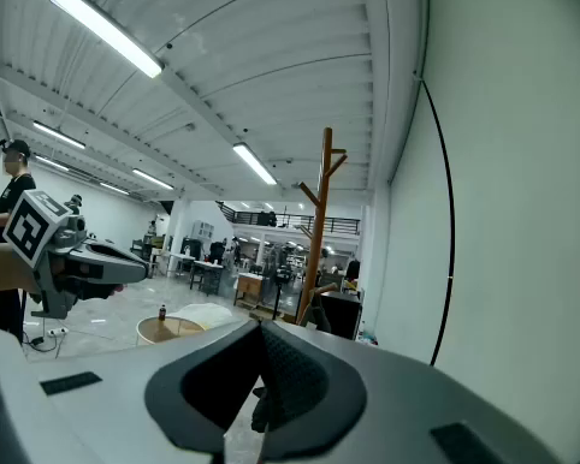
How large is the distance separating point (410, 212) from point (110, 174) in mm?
6837

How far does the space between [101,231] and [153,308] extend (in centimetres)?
376.1

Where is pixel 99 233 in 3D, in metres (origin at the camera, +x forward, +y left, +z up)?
(3.681, 5.631, -0.032)

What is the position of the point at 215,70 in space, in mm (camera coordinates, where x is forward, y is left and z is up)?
(1370, 682, 1641)

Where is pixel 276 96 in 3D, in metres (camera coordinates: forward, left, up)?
(1.740, 0.112, 1.494)

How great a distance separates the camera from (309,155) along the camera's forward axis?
282.3 centimetres

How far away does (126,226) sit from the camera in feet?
13.789

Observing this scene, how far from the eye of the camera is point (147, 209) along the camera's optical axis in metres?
4.558

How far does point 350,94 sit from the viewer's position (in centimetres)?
158.6

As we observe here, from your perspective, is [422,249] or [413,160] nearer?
[422,249]

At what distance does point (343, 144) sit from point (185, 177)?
3512mm

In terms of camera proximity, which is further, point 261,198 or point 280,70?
point 261,198

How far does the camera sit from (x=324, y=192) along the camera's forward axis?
58.9 centimetres

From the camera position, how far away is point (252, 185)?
4386 millimetres

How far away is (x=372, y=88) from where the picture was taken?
4.779 feet

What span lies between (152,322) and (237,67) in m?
2.535

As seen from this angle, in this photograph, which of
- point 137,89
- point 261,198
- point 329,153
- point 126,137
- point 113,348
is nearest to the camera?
point 329,153

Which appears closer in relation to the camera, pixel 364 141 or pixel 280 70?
pixel 280 70

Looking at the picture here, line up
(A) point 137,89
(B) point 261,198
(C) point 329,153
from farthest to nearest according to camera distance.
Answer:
(B) point 261,198, (A) point 137,89, (C) point 329,153

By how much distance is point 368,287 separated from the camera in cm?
243.3

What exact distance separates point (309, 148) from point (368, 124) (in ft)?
3.083

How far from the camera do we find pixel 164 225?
4.672 metres

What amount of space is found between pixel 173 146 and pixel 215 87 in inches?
71.72
